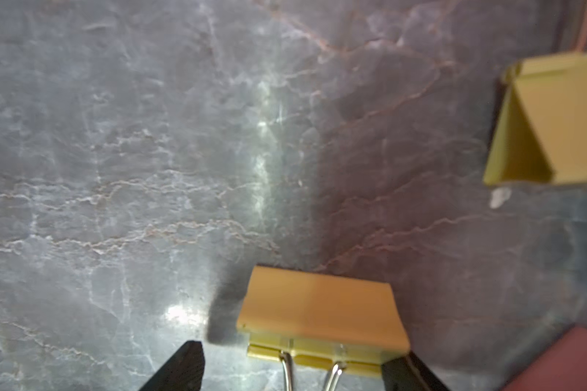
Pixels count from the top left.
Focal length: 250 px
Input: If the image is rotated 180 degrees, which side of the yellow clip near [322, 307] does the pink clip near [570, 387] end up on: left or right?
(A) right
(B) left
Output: (B)
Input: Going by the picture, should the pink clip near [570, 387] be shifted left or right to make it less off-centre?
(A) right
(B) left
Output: (B)
